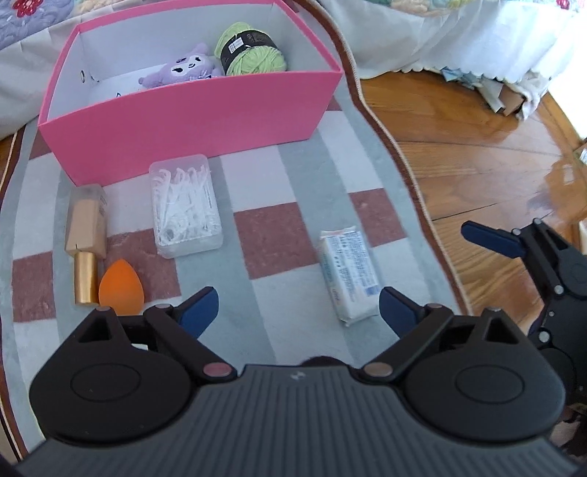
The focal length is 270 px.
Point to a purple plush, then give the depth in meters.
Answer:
(183, 68), 0.280 meters

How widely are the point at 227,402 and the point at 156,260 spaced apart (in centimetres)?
20.6

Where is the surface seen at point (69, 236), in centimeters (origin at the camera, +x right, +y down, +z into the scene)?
(-19.7, 0.9, 17.8)

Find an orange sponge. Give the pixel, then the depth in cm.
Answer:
(119, 287), 17.8 cm

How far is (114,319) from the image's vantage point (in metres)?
0.076

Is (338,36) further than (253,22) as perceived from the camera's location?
Yes

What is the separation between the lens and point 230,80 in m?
0.196

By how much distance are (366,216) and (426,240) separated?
0.088 meters

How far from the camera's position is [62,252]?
196mm

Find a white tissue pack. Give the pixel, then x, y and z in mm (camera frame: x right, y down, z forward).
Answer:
[348, 273], at (47, 43, 243)

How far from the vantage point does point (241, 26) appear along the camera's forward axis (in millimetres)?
288

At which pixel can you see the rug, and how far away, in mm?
[290, 183], 297 mm

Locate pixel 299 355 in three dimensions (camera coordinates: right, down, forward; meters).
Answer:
(0.004, 0.113, 0.222)

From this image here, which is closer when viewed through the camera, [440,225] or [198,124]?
[198,124]

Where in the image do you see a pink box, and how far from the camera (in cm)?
[190,109], 20.6 cm

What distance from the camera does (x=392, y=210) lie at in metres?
0.319

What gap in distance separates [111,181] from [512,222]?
638 mm

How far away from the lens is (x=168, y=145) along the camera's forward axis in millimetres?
235

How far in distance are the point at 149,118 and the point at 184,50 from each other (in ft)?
0.700

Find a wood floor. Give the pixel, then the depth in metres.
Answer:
[476, 153], 0.463 metres

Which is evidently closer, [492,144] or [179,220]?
[179,220]

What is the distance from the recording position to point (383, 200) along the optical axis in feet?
1.060

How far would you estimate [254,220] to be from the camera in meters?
0.267
